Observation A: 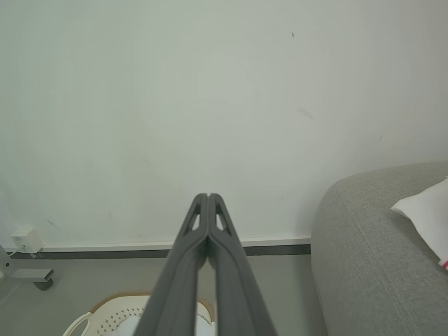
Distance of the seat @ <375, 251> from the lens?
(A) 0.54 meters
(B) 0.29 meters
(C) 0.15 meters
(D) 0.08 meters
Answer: B
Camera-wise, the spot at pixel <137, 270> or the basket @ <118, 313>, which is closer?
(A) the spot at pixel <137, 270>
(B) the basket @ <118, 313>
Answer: B
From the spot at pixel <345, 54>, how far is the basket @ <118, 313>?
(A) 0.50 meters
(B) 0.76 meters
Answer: B
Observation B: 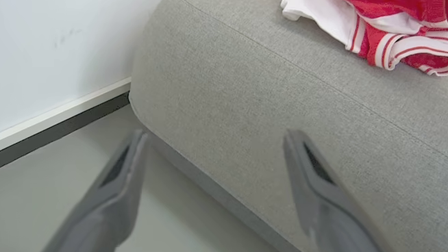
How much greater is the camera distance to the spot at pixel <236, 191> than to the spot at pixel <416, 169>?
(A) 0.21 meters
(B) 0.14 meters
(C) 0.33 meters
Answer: B
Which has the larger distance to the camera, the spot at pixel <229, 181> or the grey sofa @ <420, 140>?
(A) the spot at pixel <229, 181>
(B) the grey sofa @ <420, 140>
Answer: A
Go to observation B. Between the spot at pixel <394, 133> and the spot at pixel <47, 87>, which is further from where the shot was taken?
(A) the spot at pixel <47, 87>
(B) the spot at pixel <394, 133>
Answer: A
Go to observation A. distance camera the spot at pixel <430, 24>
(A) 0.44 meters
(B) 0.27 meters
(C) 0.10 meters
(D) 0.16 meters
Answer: A
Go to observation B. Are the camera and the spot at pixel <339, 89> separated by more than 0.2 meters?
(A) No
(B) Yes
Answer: B
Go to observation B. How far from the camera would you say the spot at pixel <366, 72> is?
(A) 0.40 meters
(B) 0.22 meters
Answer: A
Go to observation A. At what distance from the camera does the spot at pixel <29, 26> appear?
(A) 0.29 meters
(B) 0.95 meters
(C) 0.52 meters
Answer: C
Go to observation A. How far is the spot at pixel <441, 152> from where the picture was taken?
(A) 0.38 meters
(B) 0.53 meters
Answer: B
